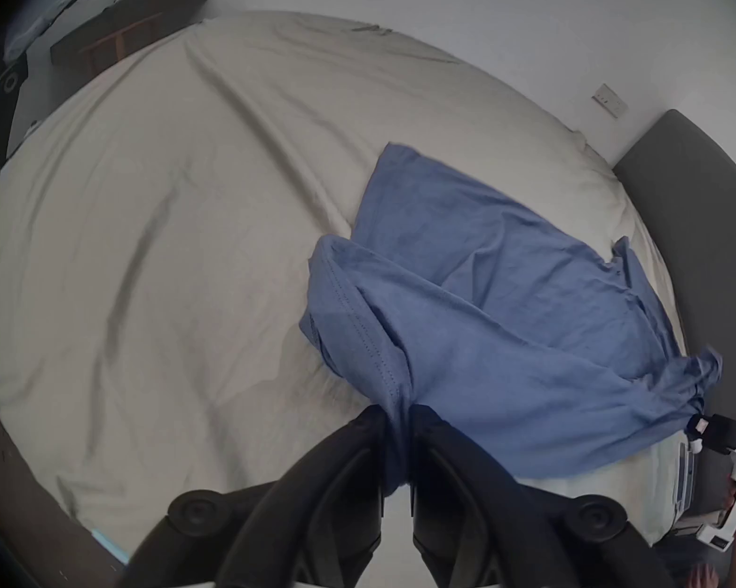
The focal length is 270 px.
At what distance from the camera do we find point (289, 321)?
0.670 ft

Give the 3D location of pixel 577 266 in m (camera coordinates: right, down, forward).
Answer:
(0.332, -0.046, 0.336)

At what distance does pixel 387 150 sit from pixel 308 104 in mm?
156

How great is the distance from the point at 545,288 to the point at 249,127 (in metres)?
0.442

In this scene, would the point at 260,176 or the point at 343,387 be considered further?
the point at 260,176

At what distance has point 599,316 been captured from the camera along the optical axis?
301 mm

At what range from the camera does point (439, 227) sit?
11.27 inches

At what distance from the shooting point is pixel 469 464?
0.200ft

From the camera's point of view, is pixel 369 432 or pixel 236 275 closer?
pixel 369 432

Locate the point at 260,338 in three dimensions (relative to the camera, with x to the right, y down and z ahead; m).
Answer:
(-0.083, 0.034, 0.194)

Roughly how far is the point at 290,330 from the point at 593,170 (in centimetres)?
103.5

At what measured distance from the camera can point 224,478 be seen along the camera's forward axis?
0.476 ft

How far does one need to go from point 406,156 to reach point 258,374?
31.4 centimetres

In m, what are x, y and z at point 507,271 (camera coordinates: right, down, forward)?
(0.164, -0.027, 0.286)

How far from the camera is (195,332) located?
0.599 ft

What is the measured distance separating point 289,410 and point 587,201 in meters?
0.722

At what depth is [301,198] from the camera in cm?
25.6

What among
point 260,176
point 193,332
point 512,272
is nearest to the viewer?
point 193,332

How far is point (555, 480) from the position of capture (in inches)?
7.74

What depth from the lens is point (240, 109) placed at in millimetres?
303

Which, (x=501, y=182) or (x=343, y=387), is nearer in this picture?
(x=343, y=387)

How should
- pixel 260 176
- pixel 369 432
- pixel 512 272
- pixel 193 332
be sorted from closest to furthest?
pixel 369 432 → pixel 193 332 → pixel 260 176 → pixel 512 272

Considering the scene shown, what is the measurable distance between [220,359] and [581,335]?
403 mm
